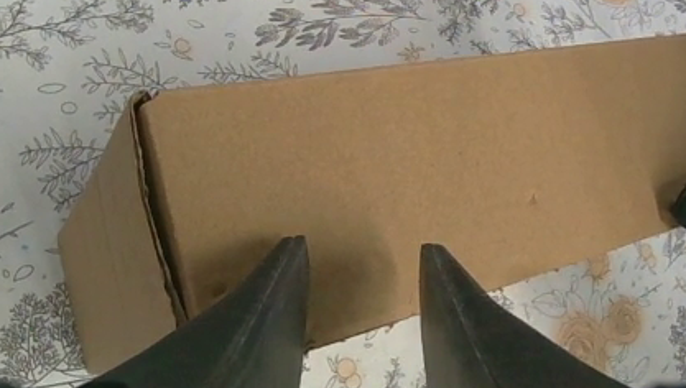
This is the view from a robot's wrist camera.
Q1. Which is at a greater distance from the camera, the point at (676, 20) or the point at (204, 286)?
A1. the point at (676, 20)

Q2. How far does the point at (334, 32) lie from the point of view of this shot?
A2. 38.7 centimeters

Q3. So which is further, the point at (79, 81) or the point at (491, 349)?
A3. the point at (79, 81)

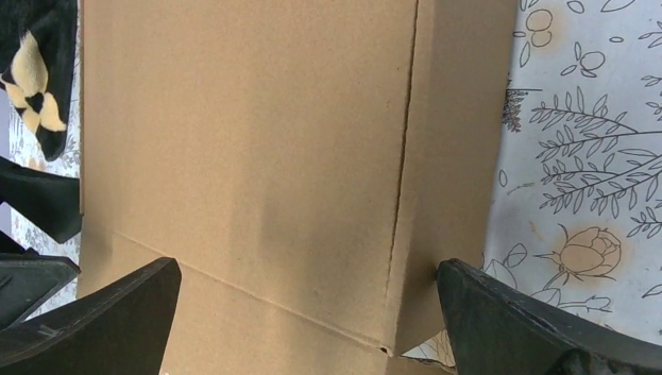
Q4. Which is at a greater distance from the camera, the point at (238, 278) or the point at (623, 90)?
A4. the point at (238, 278)

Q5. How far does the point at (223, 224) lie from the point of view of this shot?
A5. 18.9 centimeters

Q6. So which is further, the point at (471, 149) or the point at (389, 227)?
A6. the point at (471, 149)

